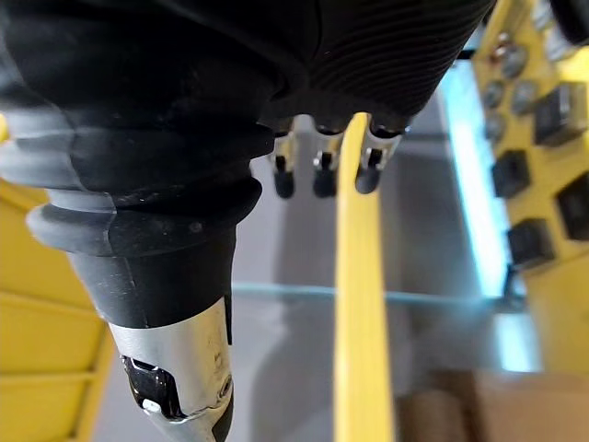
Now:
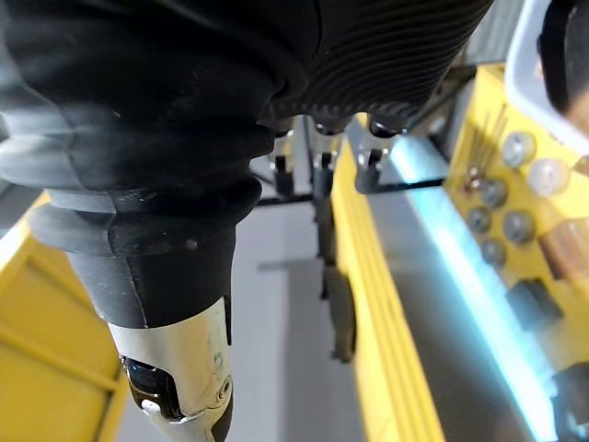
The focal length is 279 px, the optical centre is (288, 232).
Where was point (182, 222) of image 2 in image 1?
on the gripper
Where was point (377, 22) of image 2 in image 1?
on the gripper
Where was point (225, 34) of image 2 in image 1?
on the gripper
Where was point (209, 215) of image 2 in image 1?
on the gripper
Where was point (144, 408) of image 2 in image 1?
on the gripper
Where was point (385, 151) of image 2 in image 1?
on the gripper
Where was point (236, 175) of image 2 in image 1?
on the gripper
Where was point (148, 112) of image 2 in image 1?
on the gripper
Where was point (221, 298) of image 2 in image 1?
on the gripper
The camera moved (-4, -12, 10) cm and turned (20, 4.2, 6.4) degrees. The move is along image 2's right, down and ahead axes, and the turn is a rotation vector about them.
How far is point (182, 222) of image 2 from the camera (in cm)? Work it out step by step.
In image 1: it moves with the camera, so can't triangulate
Depth by eye ≈ 6.2 cm
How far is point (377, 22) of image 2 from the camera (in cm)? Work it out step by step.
In image 1: it moves with the camera, so can't triangulate
Depth by eye ≈ 6.3 cm
